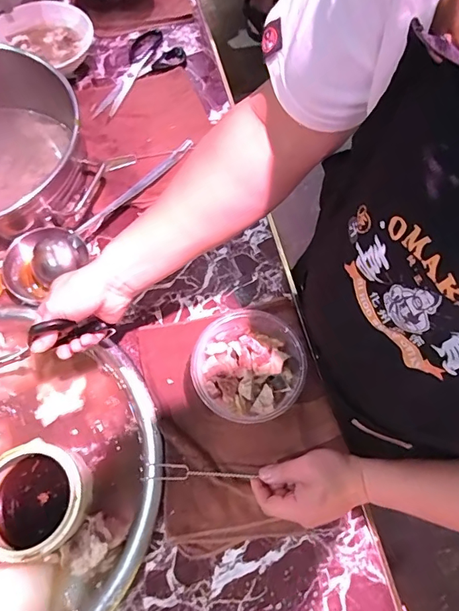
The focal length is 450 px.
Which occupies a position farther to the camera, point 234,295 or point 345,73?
point 234,295

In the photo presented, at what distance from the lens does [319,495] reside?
19.08 inches

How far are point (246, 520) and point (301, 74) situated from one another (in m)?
0.480

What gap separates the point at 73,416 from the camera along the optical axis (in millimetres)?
614

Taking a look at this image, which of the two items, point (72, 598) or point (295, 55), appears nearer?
point (295, 55)

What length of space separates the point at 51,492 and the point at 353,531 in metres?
0.377

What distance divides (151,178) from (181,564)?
0.535 m

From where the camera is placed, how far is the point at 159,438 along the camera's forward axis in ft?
1.844

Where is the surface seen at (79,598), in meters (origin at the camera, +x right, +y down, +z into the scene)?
(-0.171, 0.335, 0.530)

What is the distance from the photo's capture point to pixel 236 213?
1.485 feet

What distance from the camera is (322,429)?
583mm

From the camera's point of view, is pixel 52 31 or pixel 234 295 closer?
pixel 234 295

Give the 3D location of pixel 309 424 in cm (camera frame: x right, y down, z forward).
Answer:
(10.6, 15.4, 58.8)

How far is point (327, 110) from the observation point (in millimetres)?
344

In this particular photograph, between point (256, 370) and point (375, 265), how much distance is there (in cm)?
27.1

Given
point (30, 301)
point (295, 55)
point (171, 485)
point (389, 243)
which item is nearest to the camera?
point (389, 243)

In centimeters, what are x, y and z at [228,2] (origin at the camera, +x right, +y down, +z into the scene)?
(0.1, -154.1, 222.5)

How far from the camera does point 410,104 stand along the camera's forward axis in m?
0.246

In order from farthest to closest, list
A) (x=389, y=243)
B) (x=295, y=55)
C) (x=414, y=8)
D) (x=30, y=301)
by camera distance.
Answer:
(x=30, y=301) → (x=295, y=55) → (x=389, y=243) → (x=414, y=8)

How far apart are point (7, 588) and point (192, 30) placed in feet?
3.132

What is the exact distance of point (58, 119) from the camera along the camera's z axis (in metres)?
0.822

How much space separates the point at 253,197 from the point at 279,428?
305 millimetres

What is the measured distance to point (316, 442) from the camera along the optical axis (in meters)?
0.577
